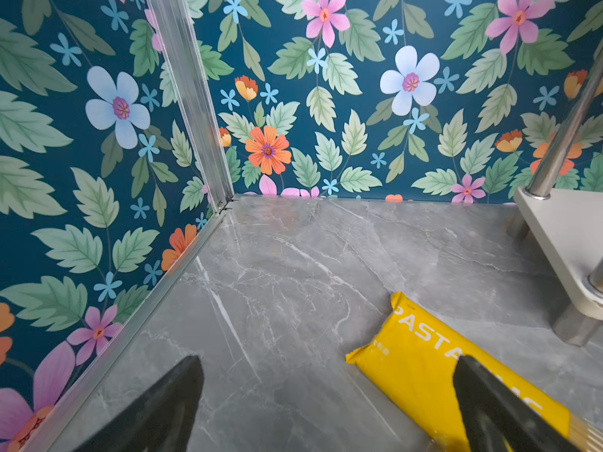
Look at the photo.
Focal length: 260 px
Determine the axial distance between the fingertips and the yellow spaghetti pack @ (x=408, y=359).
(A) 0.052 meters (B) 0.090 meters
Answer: B
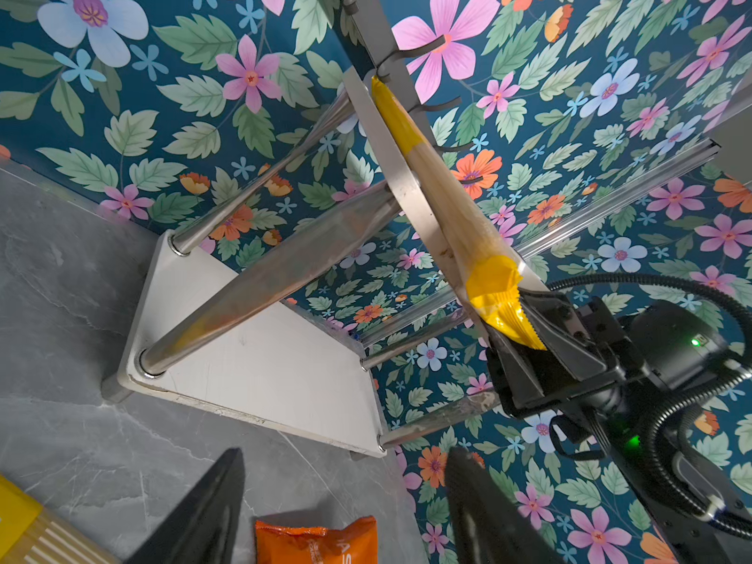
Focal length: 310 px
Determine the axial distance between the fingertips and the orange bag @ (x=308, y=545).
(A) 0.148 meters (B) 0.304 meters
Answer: A
